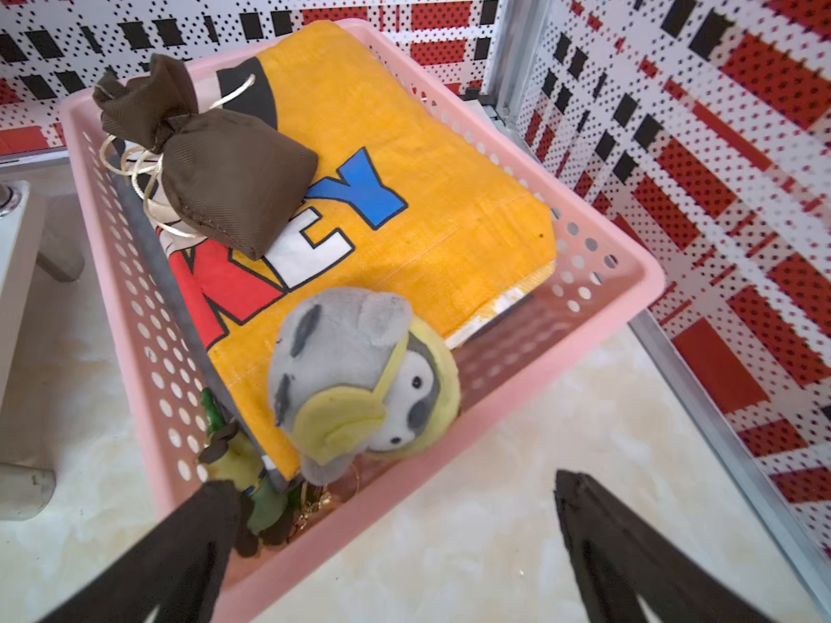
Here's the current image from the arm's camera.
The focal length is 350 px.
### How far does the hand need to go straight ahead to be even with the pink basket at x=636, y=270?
Approx. 12.4 cm.

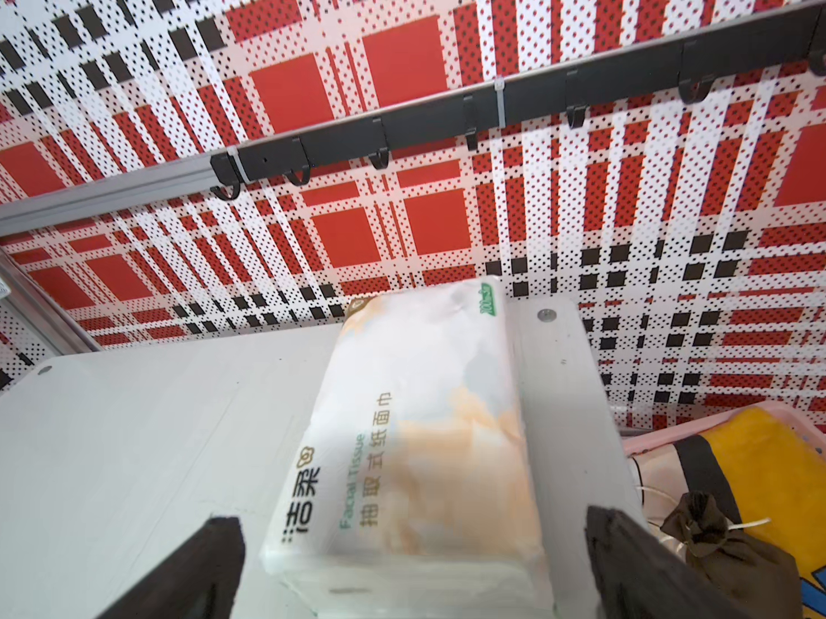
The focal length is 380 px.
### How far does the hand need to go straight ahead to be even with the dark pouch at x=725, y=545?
Approx. 15.5 cm.

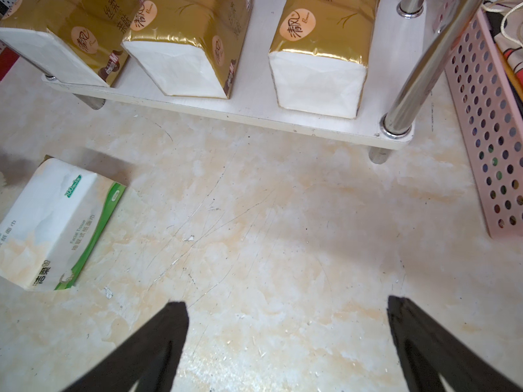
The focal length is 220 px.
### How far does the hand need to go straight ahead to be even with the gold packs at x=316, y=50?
Approx. 14.4 cm.

